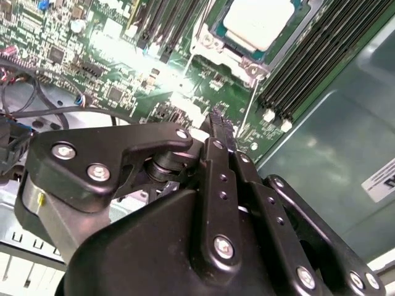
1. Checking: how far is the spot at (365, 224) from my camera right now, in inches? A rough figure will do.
5
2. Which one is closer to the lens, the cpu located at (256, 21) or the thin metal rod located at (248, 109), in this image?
cpu
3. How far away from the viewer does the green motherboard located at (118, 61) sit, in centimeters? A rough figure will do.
21
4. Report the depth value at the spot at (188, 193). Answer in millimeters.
87
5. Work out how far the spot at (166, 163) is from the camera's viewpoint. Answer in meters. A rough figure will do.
0.11
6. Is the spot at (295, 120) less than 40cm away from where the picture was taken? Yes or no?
Yes.
